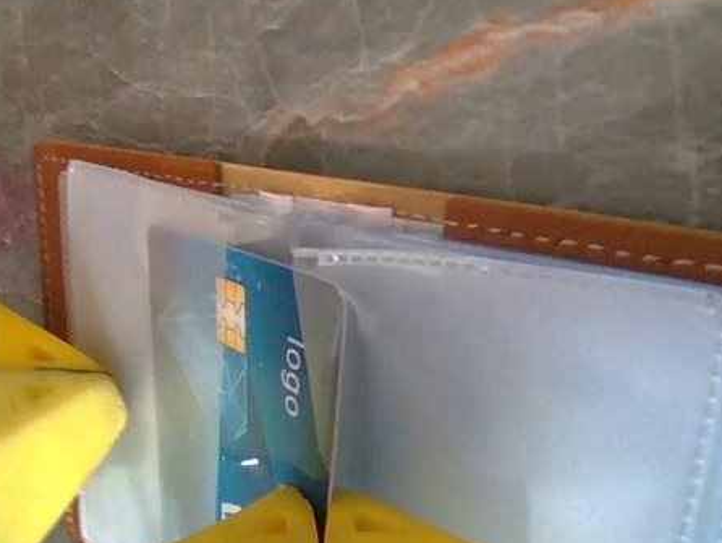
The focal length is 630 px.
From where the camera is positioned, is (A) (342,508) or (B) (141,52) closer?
(A) (342,508)

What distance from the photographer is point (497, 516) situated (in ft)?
0.266

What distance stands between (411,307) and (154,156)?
6.7 centimetres

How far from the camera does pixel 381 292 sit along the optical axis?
8.6 centimetres

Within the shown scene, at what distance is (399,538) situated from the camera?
75 mm

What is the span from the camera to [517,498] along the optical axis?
3.13 inches

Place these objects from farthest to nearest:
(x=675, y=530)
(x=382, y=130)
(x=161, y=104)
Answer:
(x=161, y=104), (x=382, y=130), (x=675, y=530)

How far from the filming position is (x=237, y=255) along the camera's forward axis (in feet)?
0.315

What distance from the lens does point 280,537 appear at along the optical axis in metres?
0.075

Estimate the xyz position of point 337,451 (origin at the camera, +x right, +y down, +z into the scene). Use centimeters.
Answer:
(-0.3, 2.6, 9.1)

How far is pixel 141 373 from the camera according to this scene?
0.122 meters

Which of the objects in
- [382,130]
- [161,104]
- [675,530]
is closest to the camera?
[675,530]

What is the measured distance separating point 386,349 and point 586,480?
0.096 ft

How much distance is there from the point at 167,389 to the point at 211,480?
1.9 centimetres

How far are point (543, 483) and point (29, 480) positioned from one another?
0.089 meters

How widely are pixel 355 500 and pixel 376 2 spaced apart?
0.072m

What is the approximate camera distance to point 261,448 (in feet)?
0.316

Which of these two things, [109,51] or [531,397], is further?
[109,51]

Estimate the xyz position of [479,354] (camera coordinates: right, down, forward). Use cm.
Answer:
(1.5, 1.0, 8.0)

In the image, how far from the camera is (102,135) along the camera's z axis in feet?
0.453

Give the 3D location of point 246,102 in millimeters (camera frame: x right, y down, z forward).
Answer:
(-21, -30, 113)
